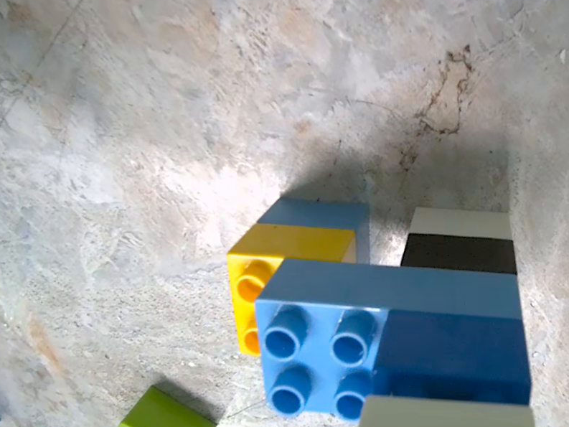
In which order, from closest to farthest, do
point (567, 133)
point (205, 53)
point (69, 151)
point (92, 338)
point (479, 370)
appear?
1. point (479, 370)
2. point (567, 133)
3. point (205, 53)
4. point (69, 151)
5. point (92, 338)

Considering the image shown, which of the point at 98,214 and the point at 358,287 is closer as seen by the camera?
the point at 358,287

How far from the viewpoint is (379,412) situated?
0.261ft

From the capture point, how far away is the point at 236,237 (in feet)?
0.62

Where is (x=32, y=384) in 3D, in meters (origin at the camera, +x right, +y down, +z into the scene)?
(-0.102, 0.068, 0.252)

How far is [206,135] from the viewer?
0.18m

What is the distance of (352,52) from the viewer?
0.15 m

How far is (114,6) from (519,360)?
0.15 meters

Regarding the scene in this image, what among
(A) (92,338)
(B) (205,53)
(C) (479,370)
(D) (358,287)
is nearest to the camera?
(C) (479,370)

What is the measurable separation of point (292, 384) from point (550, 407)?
0.13 m

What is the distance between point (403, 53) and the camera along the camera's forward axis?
145 millimetres

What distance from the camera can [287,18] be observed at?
15.3 cm

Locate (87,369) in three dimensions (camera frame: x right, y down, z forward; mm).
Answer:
(-77, 61, 239)

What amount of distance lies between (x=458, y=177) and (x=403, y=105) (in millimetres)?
29

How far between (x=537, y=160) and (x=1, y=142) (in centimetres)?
18.3

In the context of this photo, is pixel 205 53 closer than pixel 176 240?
Yes

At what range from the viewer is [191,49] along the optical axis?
16.7 cm

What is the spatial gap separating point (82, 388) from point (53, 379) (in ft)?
0.04

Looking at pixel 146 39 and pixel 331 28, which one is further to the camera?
pixel 146 39

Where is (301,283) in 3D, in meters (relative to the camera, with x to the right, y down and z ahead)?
(0.005, 0.015, 0.119)

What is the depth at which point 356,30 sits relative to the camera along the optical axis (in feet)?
0.48

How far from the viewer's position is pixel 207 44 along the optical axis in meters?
0.16
